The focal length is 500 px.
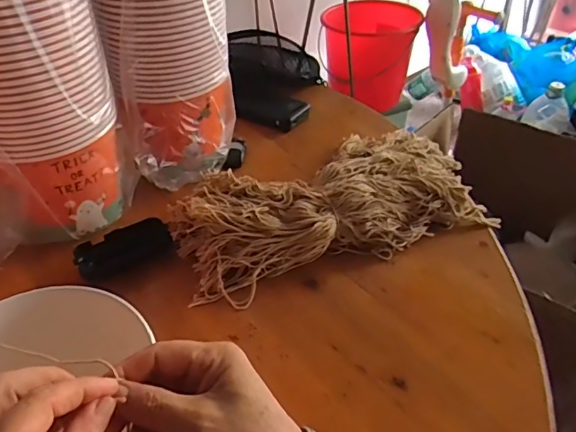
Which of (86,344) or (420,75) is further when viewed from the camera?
(420,75)

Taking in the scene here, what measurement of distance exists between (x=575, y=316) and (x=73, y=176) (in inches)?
24.34

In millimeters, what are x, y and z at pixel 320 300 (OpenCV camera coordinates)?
(35, 91, 539)

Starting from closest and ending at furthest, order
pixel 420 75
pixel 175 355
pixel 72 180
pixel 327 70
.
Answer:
pixel 175 355, pixel 72 180, pixel 327 70, pixel 420 75

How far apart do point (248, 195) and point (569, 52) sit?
2.050 meters

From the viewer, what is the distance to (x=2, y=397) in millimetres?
229

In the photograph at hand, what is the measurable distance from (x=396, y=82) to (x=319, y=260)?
1239 millimetres

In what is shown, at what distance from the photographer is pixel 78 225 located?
0.601 meters

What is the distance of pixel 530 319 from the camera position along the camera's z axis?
0.530 m

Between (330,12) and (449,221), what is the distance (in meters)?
1.143

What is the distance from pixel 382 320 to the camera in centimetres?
52.3

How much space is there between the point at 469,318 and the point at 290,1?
1.365 m

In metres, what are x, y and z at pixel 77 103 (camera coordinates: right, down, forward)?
(-0.218, -0.117, 0.503)

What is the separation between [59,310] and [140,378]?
12.3cm

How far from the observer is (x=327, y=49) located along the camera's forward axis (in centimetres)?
165.6

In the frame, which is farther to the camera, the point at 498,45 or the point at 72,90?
the point at 498,45

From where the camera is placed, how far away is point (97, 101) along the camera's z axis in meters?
0.531

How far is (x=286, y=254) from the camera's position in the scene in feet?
1.840

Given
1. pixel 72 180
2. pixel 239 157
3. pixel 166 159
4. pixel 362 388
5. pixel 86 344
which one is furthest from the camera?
pixel 239 157

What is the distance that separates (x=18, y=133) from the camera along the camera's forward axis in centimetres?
49.7

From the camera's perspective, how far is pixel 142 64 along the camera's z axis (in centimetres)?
57.7

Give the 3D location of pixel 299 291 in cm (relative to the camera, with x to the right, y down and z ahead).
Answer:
(1.2, 8.2, 54.8)

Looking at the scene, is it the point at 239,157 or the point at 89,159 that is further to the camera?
the point at 239,157
